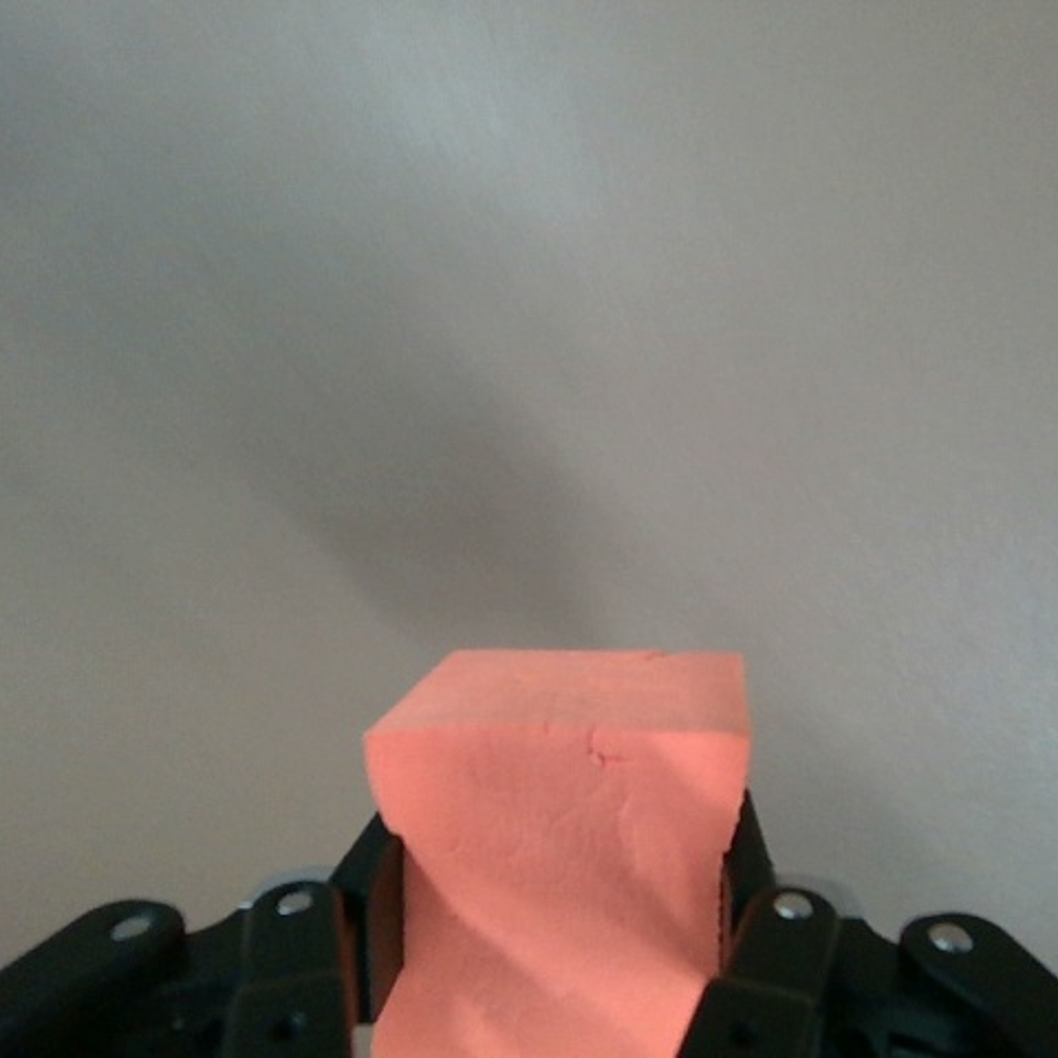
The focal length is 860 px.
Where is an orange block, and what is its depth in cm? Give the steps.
Pixel: (560, 787)
Edge pixels: (406, 854), (721, 854)
Size in pixels = 721 − 406 = 315 px
Real size ≈ 4.7 cm
Distance from the camera = focal length × real size ÷ size in pixels = 860 × 4.7 ÷ 315 = 12.8 cm
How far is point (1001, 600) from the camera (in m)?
0.301
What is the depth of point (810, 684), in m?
0.312
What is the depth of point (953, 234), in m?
0.294
